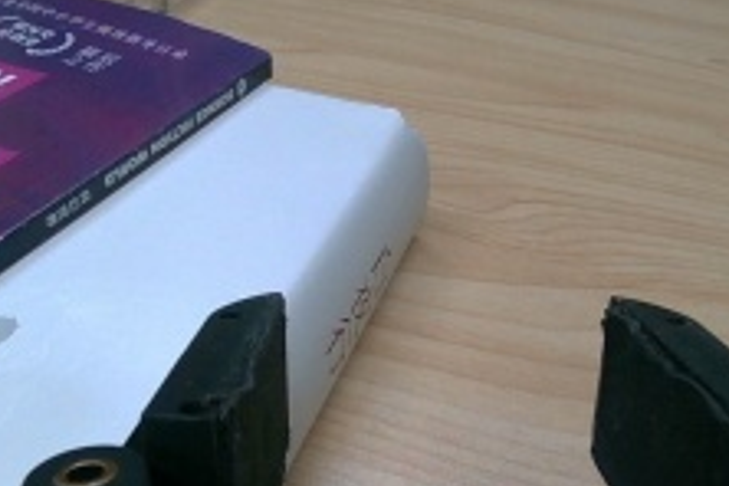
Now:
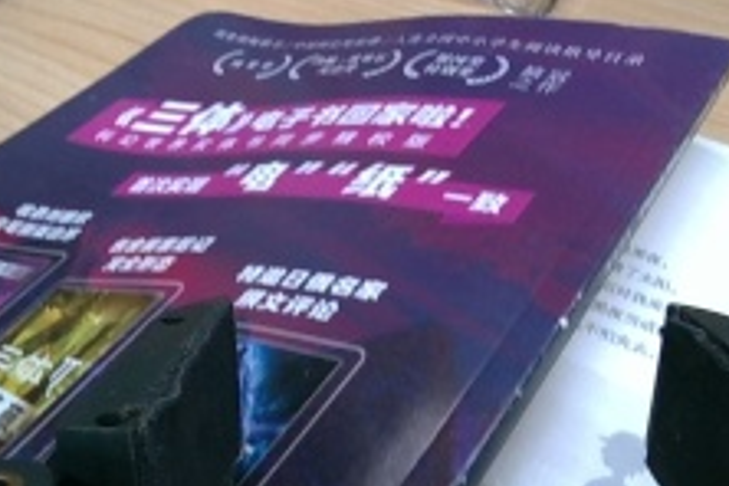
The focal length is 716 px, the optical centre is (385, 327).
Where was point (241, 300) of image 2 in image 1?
out of view
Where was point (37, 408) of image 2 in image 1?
out of view
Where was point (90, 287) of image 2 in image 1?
out of view
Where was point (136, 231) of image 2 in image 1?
out of view
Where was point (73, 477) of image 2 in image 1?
on the gripper
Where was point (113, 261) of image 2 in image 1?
out of view
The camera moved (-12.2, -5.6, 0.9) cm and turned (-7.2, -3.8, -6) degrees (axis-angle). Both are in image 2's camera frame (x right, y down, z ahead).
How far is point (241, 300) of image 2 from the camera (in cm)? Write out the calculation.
In image 1: out of view, so can't triangulate
Depth ~ 14.3 cm
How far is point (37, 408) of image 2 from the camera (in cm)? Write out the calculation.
In image 1: out of view, so can't triangulate
Depth ~ 13.2 cm
